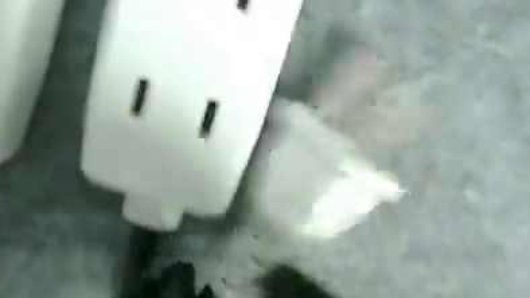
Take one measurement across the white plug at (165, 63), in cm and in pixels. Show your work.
Physical size: about 3.1 cm
Edges: (100, 42), (271, 98)
Apparent size = sqrt((271 - 100)^2 + (98 - 42)^2) = 180 px
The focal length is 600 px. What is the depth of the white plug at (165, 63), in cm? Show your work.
Depth = focal length * physical size / apparent size = 600 * 3.1 / 180 = 10.3 cm
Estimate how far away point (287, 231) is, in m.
0.114
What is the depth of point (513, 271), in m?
0.127
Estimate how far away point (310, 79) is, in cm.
12.0
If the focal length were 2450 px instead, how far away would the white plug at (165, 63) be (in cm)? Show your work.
Depth = focal length * physical size / apparent size = 2450 * 3.1 / 180 = 42.2 cm
